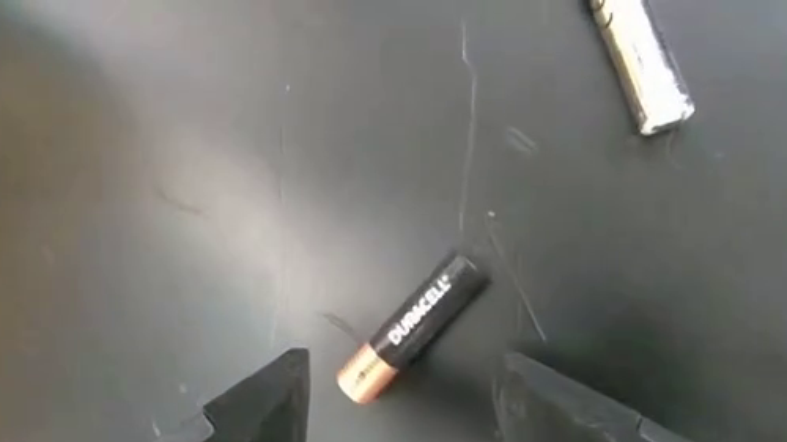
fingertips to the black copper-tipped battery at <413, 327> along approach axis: 1.0 inches
